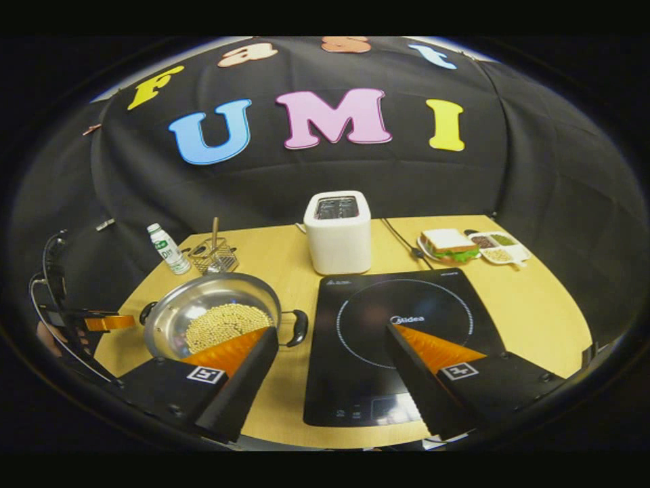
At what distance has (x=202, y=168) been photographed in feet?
2.084

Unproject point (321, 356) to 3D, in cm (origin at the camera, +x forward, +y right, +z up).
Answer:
(22.1, -0.4, -16.0)

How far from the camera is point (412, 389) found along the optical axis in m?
0.075

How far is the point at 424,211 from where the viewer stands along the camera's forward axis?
766 millimetres

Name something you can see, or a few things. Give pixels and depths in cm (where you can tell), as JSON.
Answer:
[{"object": "white toaster", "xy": [338, 230], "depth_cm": 35.7}, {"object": "flat black induction cooktop", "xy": [362, 339], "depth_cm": 23.8}, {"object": "pale wooden tabletop", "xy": [524, 312]}]

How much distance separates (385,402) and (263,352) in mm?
160

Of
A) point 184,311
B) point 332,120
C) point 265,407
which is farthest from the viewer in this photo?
point 332,120

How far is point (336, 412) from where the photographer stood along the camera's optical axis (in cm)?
14.1

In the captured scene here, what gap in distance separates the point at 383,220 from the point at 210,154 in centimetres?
69.4

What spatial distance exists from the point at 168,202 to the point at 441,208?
3.792 ft

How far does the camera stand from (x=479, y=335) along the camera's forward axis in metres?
0.190

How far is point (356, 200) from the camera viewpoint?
0.433m

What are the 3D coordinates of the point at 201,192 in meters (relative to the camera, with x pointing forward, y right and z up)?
(0.699, -0.507, 0.252)

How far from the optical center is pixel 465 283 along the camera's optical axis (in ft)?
0.960

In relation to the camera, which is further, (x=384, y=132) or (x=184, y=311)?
(x=384, y=132)

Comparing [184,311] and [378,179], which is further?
[378,179]

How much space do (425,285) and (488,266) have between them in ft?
0.770

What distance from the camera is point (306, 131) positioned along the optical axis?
590mm
